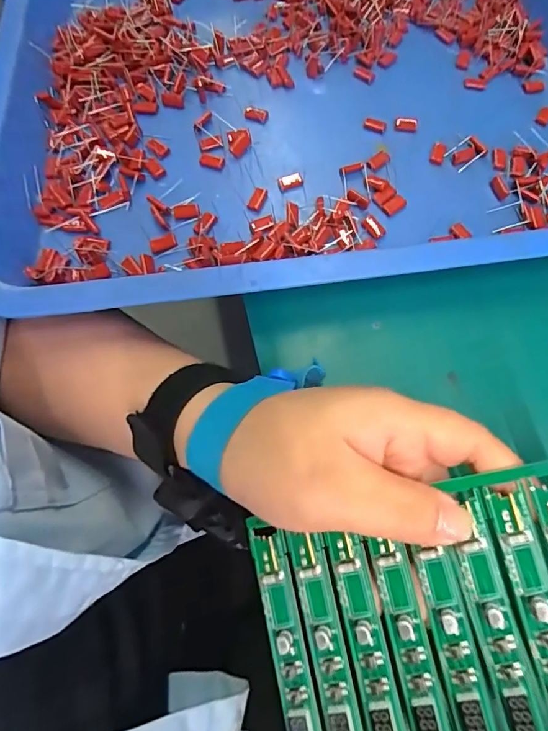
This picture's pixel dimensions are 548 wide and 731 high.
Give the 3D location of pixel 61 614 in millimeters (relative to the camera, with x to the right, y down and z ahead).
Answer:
(-81, 93, 206)

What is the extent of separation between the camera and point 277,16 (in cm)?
31.9

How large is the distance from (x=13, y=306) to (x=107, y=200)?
0.09 m

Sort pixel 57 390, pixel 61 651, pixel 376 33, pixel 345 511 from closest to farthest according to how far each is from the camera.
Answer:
pixel 345 511, pixel 61 651, pixel 57 390, pixel 376 33

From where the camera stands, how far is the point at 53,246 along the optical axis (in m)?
0.28

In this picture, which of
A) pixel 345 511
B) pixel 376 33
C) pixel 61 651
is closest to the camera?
pixel 345 511

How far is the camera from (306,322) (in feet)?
0.89

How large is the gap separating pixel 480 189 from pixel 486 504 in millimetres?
204

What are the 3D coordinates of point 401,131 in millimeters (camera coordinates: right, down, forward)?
(90, -166, 281)

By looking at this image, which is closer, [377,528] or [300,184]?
[377,528]

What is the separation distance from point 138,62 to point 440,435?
32.8 centimetres

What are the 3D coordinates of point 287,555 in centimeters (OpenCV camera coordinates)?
(0.8, 7.7, 20.5)

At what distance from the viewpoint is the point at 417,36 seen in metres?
0.31

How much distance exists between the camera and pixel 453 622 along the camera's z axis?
0.18 metres

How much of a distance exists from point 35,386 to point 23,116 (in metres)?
0.18

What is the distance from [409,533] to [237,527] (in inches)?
4.15

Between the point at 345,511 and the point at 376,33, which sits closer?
the point at 345,511

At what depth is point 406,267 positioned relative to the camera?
0.748ft

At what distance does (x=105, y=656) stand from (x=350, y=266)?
214 millimetres

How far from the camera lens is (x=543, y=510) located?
0.17 metres

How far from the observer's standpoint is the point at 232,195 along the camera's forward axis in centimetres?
27.9

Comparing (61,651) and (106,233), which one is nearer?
(61,651)

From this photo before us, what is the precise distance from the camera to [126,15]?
12.24 inches
